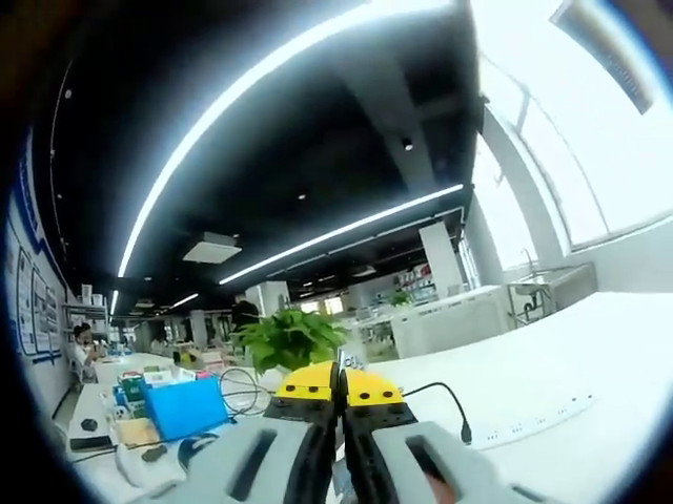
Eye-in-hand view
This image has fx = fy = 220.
How much further from the lens than the spot at pixel (226, 139) is the spot at pixel (279, 166)? Measure in m. Format: JSON
=> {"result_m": 0.62}
What's the spatial distance between the spot at pixel (200, 186) and the spot at pixel (387, 273)? Measure in m. Format: JSON
=> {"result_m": 4.08}
Find the depth of the spot at pixel (301, 244). Measure in m. Format: JSON
=> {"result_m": 4.13}
